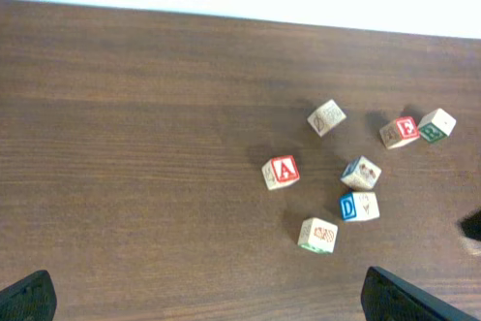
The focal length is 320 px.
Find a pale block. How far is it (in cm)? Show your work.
Pixel: (327, 116)
Opposite edges: (318, 107), (333, 127)
Size in pixels = sqrt((333 - 318)^2 + (127 - 107)^2) = 25 px
Actual size: about 3.1 cm
Distance = focal length * actual size / size in pixels = 320 * 3.1 / 25 = 39.7 cm
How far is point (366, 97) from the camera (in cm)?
46.5
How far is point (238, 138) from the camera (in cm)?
40.8
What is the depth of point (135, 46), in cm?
42.5
